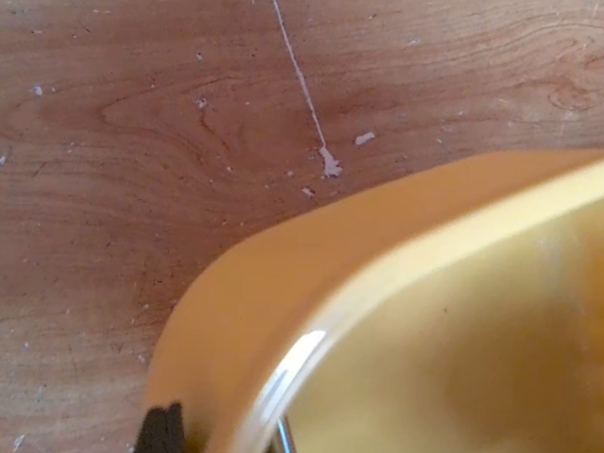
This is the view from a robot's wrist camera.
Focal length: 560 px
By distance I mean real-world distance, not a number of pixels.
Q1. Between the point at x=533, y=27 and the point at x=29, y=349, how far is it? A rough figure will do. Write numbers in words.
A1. Twenty-eight centimetres.

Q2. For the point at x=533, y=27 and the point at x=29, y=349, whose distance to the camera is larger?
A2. The point at x=533, y=27.

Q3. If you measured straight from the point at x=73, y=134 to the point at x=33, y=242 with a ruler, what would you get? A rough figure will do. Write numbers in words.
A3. Four centimetres.

